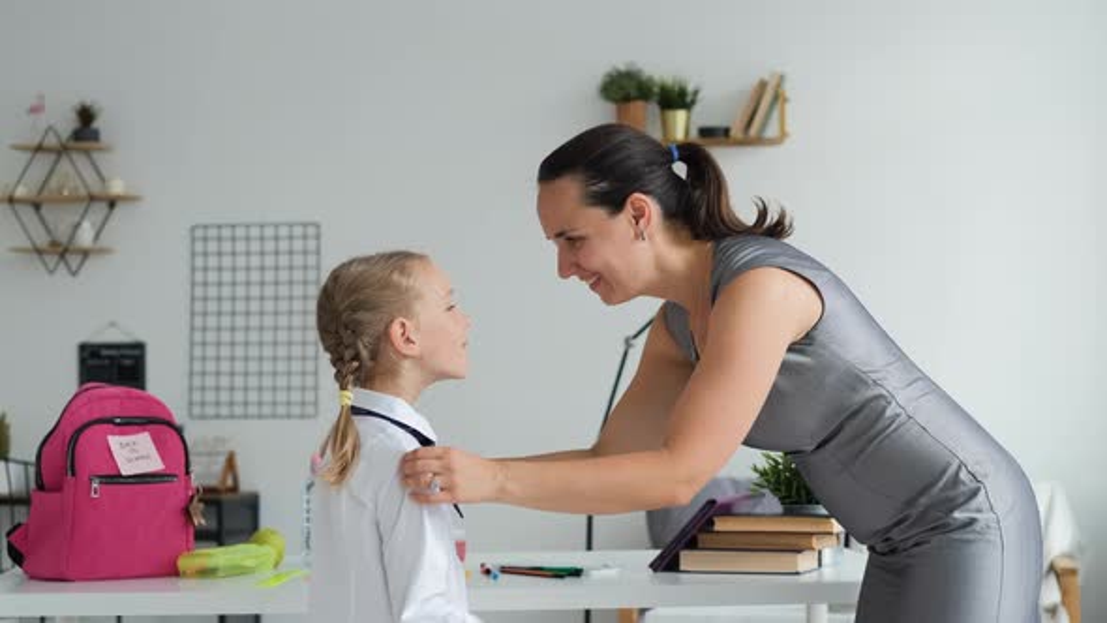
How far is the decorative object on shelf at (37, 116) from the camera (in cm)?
547.7
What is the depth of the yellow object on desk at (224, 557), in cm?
278.9
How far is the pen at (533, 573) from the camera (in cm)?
269.7
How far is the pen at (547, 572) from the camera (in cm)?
267.2
